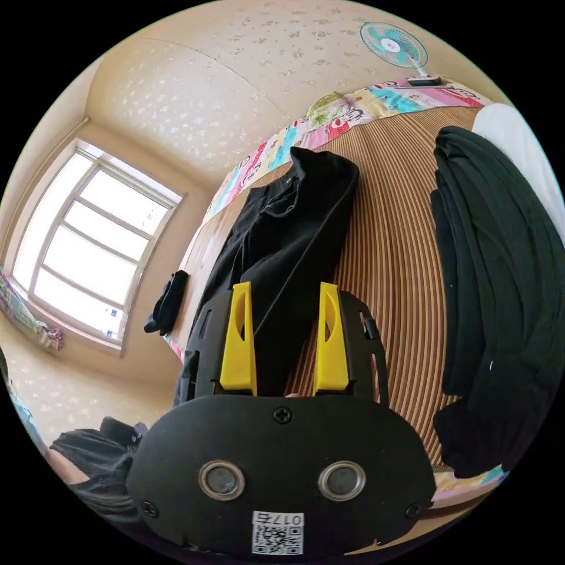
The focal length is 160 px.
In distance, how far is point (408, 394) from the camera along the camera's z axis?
135mm

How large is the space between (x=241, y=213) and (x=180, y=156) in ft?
5.37

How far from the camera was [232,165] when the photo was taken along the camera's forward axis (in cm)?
136.4

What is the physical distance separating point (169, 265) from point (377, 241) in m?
1.81

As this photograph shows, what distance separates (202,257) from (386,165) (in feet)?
2.89

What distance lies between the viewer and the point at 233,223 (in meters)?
0.68

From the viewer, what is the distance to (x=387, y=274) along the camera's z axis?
7.94 inches

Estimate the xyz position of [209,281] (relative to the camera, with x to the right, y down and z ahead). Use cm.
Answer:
(-26.4, -3.2, 55.5)

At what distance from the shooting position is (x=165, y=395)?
4.246ft

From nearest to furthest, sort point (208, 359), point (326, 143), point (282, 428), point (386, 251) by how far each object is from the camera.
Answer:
point (282, 428), point (208, 359), point (386, 251), point (326, 143)

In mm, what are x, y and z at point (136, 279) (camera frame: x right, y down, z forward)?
(-1520, -115, 1307)

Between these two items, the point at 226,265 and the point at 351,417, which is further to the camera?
the point at 226,265

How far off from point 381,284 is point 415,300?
2.07 inches

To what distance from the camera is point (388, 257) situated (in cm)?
20.8

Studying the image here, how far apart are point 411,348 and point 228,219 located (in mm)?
860

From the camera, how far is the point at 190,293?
0.76 metres

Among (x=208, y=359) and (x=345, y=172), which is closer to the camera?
(x=208, y=359)

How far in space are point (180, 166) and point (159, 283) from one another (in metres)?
1.38

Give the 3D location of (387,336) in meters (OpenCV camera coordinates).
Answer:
(0.130, 0.057, 0.178)

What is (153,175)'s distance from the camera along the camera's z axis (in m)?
1.25

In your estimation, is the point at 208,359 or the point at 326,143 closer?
the point at 208,359

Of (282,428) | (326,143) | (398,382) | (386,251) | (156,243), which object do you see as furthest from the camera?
(156,243)

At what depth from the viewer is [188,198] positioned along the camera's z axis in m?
1.57
